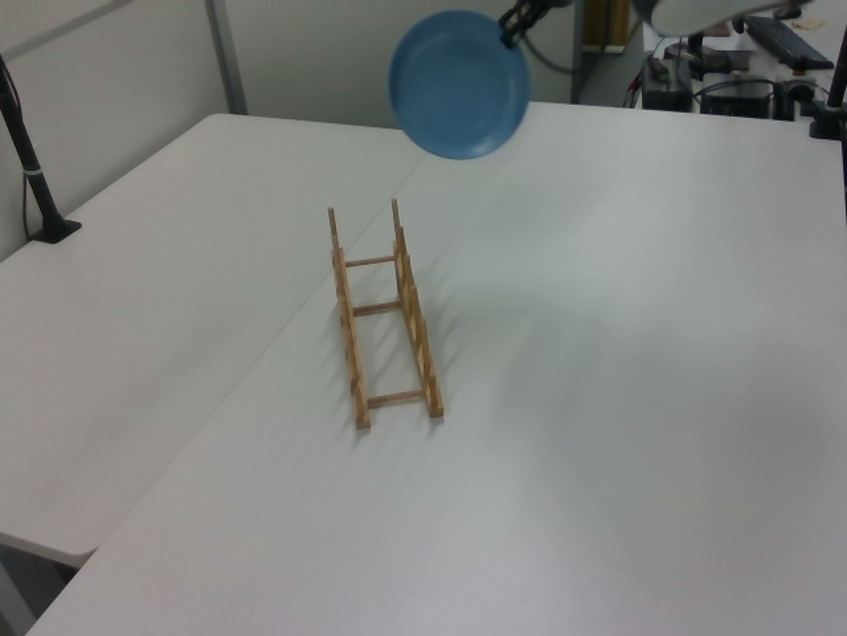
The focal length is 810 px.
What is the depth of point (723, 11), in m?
0.82
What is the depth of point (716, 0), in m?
0.81
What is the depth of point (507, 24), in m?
1.00
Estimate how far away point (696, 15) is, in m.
0.82
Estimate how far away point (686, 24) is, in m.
0.83
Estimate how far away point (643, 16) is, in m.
0.85
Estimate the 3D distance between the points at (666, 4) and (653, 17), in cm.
2.3
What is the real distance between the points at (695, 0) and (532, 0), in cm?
23.0
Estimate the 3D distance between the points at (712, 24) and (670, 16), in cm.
5.0
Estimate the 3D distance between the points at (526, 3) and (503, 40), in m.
0.11
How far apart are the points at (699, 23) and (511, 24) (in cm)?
25.1
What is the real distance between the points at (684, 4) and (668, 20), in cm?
2.4
